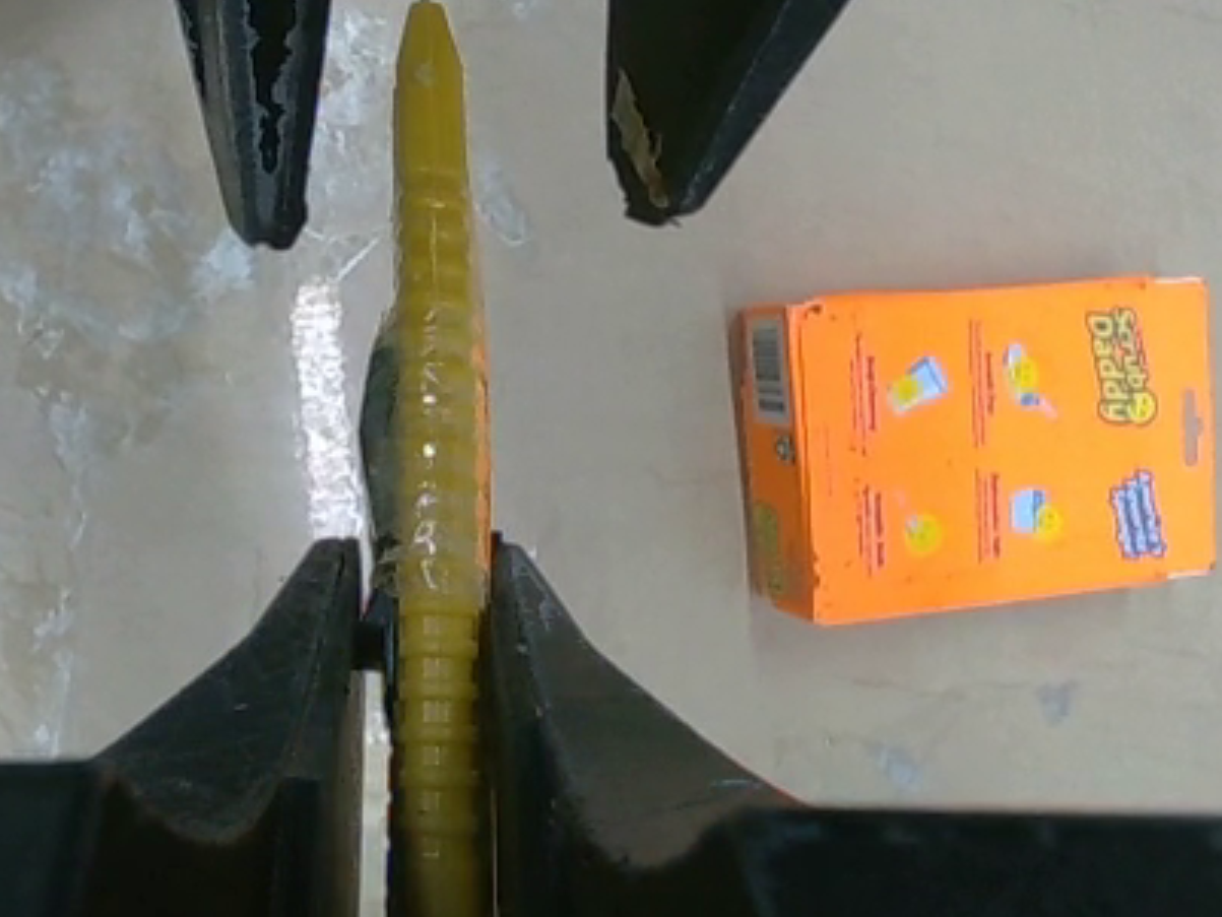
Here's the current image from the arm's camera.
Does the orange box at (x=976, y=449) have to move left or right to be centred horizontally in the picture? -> Left.
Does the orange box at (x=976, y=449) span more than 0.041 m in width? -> Yep.
